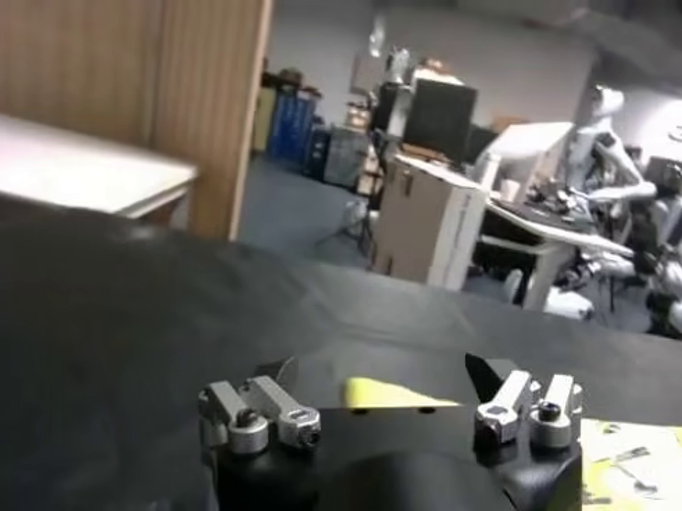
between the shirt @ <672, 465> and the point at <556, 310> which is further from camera The point at <556, 310>
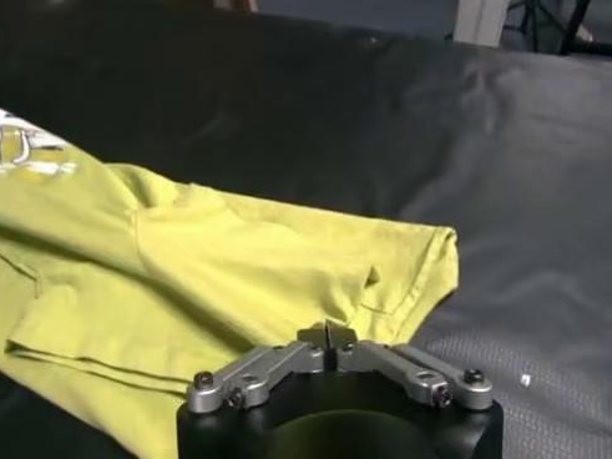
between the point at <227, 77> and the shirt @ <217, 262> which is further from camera The point at <227, 77>
